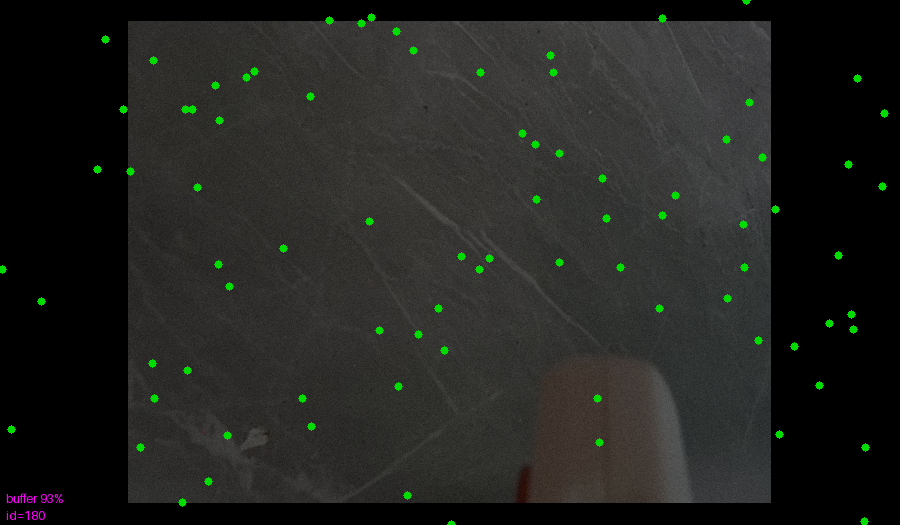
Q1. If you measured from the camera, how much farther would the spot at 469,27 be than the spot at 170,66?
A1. 0.050 metres

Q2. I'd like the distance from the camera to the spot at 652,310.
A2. 0.311 metres

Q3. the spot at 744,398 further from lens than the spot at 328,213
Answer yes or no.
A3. Yes

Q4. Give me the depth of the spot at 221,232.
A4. 0.218 metres

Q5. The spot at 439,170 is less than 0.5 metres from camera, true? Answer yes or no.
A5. Yes

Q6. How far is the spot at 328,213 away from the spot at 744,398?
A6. 0.255 metres

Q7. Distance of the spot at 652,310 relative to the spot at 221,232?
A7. 0.195 metres

